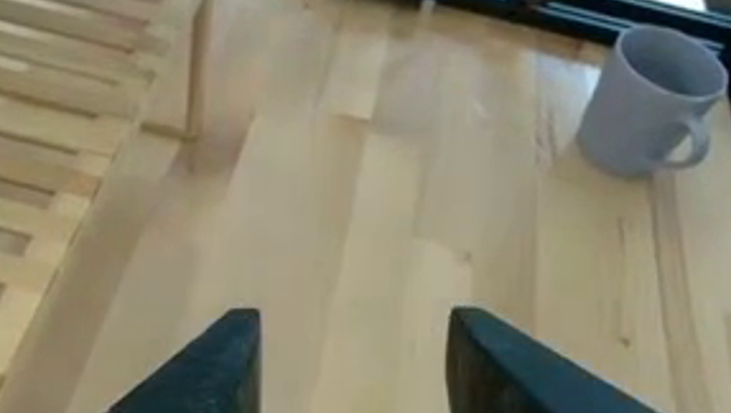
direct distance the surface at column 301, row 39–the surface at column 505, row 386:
69 cm
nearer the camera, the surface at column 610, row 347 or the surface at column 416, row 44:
the surface at column 610, row 347
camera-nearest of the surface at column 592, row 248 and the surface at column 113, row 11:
the surface at column 113, row 11
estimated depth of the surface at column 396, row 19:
80 cm
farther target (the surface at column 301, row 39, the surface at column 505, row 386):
the surface at column 301, row 39
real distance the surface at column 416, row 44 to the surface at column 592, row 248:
25 cm
